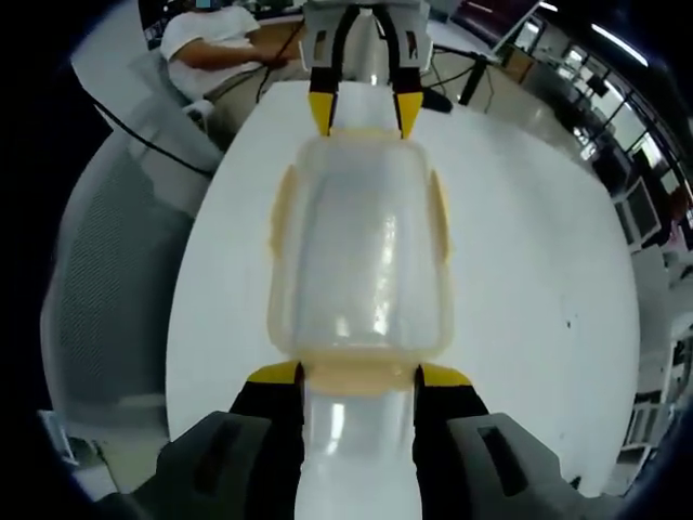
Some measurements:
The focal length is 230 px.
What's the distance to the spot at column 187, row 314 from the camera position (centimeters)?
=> Roughly 21.4 cm.
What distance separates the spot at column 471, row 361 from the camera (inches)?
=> Roughly 8.7 in.
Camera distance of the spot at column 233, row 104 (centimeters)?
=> Roughly 52.2 cm.
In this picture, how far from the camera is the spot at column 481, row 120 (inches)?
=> Roughly 15.3 in.
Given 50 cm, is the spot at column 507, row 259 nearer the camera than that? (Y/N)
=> Y.
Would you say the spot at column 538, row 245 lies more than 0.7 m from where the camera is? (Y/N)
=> N.
